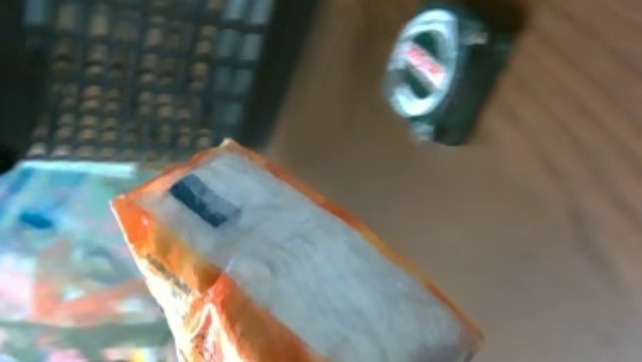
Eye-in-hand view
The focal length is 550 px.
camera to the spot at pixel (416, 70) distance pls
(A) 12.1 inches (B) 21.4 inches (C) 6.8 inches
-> A
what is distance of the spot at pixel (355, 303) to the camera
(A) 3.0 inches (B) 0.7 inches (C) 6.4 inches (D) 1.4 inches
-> A
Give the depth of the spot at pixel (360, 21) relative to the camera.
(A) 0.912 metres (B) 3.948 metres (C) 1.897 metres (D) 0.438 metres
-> D
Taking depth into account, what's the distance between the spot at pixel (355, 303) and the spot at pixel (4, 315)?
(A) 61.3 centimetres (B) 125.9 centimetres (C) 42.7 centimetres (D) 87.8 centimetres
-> B
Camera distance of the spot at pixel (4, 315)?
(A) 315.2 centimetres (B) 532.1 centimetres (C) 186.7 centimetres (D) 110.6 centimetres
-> D
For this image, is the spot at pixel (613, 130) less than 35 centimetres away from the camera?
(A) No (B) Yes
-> B
